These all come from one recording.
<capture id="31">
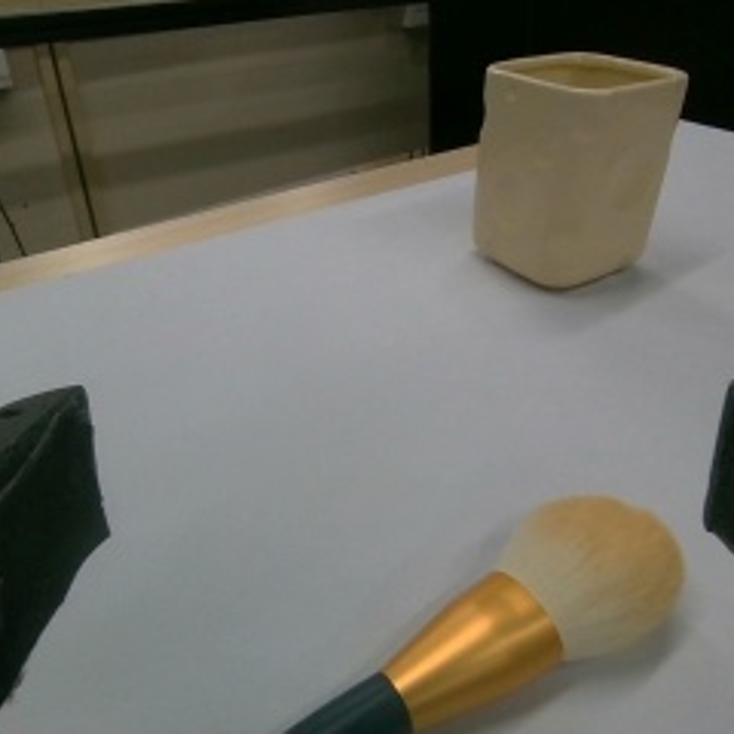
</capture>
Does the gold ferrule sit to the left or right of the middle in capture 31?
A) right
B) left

A

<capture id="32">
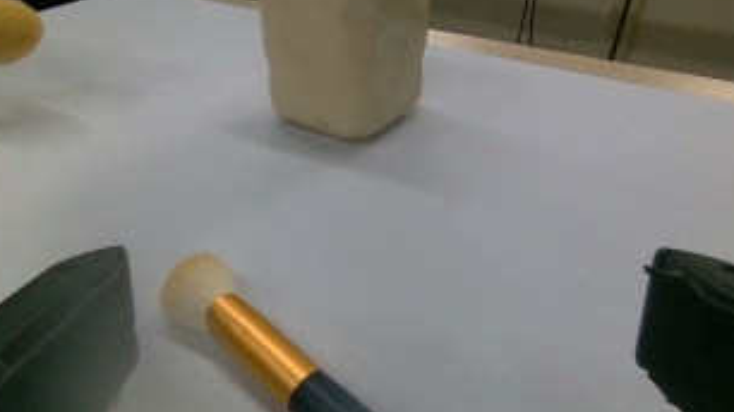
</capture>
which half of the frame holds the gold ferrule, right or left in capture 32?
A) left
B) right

A

